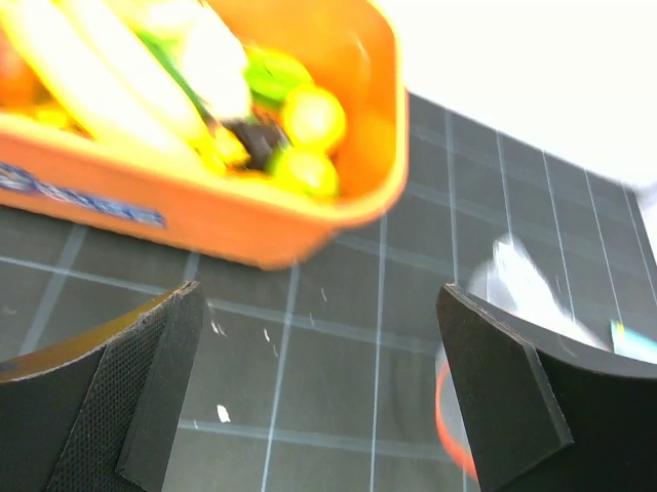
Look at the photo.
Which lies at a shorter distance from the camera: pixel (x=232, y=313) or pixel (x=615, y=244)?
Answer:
Pixel (x=232, y=313).
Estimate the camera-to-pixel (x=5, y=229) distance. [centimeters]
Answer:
It's 34.2 centimetres away.
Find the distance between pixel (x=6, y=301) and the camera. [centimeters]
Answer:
32.2 centimetres or so.
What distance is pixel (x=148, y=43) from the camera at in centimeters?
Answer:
Pixel (x=148, y=43) sits about 32.5 centimetres away.
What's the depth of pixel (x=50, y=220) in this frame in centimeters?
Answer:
The camera is 35.9 centimetres from pixel (x=50, y=220).
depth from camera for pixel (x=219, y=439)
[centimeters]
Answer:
Roughly 34.3 centimetres from the viewpoint.
